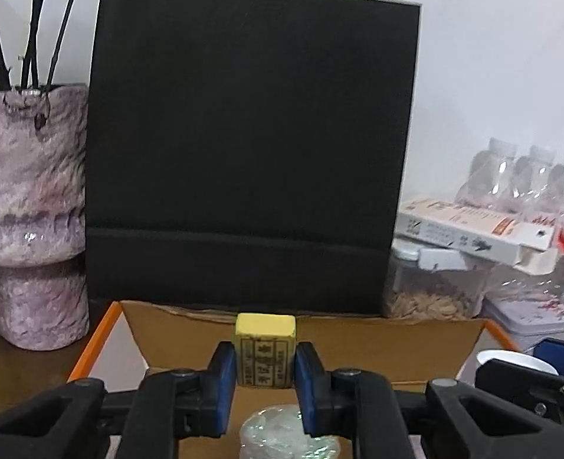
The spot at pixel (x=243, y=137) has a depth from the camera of 32.7 cm.
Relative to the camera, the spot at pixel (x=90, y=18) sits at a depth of 37.9 cm.
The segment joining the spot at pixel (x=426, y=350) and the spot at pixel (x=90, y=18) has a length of 45.5 cm.
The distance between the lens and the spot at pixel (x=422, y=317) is 38.9 cm.
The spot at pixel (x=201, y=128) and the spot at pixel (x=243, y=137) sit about 3.2 cm from each other.
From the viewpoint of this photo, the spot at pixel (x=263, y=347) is 14.1 cm away.
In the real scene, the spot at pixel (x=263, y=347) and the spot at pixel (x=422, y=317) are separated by 28.6 cm, point to point.
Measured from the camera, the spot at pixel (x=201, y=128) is 32.3 cm away.
